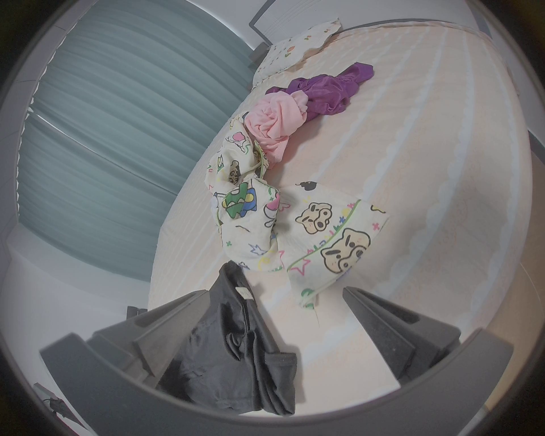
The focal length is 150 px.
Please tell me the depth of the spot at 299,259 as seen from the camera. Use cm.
15.4 cm
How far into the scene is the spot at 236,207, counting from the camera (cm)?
18.6 cm
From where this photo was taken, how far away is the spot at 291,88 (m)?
0.246 m
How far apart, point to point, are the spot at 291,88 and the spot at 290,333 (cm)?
41.8 cm
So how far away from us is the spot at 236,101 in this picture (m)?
1.227 m
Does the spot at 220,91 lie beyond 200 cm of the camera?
nope
